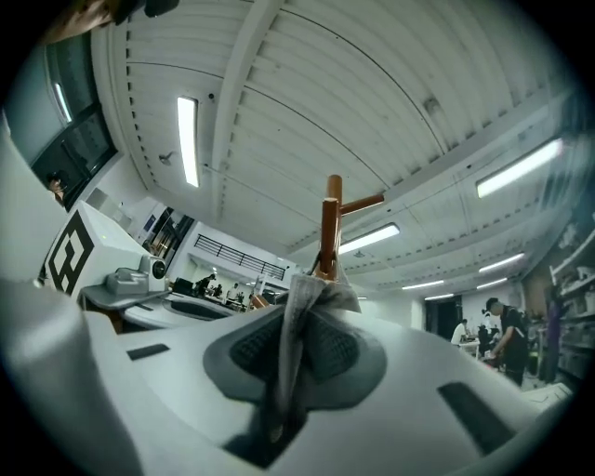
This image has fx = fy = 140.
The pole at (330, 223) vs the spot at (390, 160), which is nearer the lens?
the pole at (330, 223)
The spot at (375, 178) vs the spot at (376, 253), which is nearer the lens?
the spot at (375, 178)
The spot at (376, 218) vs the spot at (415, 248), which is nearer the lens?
the spot at (376, 218)
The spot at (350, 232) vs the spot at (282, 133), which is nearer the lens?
the spot at (282, 133)
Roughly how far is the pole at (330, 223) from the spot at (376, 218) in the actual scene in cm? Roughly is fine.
209 cm
